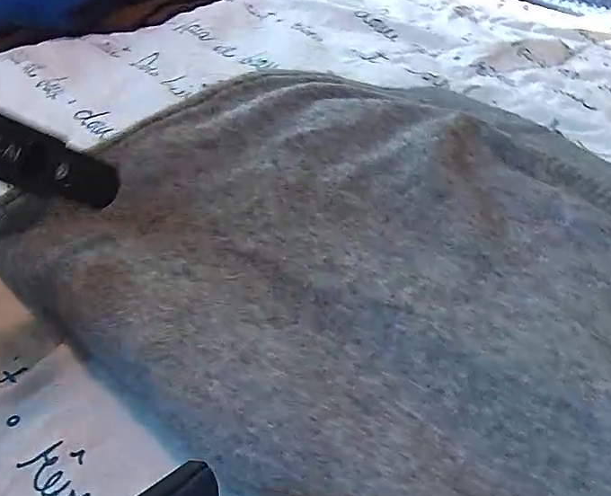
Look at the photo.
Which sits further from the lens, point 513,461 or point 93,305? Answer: Point 93,305.
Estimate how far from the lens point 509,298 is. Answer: Approx. 8.9 inches.
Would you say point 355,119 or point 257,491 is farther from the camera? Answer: Point 355,119.
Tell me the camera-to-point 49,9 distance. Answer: Approx. 20.2 inches.
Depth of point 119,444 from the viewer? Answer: Approx. 7.4 inches.
